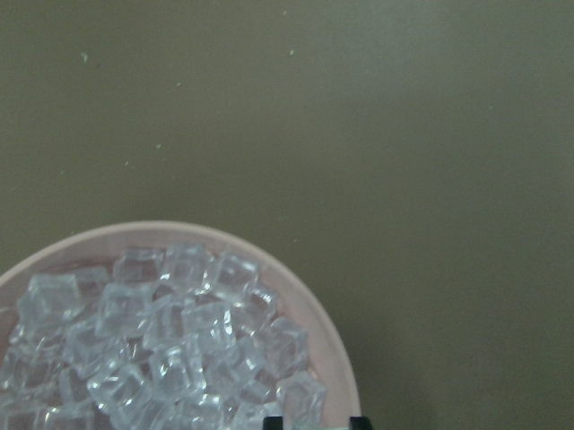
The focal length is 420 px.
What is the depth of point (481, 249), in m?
0.334
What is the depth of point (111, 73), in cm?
30.6
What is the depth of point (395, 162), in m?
0.334
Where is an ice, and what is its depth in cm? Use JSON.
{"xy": [301, 393], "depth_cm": 23.4}
